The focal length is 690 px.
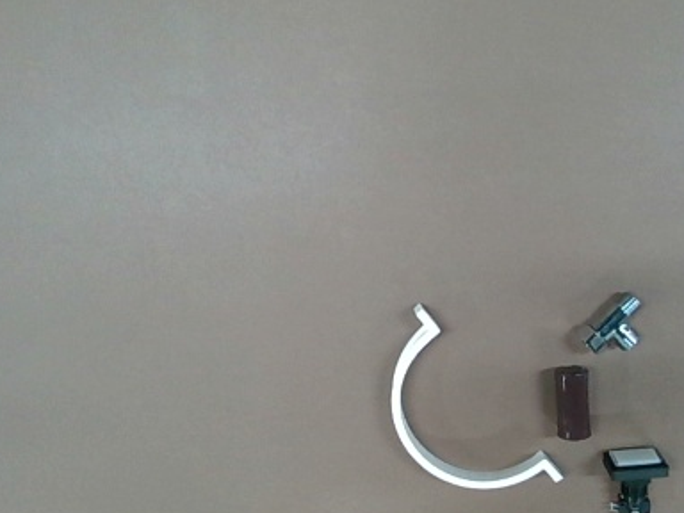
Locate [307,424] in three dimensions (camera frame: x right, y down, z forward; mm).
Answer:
(-31, 153, 624)

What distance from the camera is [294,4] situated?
597 millimetres

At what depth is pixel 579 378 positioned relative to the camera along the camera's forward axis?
22.64 inches

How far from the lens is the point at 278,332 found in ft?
2.036

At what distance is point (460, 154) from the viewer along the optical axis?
0.591m

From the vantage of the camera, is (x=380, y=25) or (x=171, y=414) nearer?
(x=380, y=25)

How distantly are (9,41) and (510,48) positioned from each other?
418mm

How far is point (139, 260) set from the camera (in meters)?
0.628

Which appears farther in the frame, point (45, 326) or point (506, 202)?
point (45, 326)

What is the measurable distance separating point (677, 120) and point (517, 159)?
0.460ft

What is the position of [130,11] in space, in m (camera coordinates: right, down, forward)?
(-0.172, -0.201, 0.612)

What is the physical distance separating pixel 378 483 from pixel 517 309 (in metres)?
0.205

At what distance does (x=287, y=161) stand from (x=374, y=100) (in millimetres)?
90

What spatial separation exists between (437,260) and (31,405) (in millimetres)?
391

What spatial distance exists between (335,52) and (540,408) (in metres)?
0.356

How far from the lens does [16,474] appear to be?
65.8 centimetres

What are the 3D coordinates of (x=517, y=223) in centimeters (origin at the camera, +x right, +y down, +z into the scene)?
(15.2, -2.8, 59.0)

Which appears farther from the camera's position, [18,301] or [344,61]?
[18,301]

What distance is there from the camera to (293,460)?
2.064 feet

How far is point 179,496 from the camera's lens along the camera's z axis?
0.644 meters

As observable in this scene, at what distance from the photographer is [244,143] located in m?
0.610
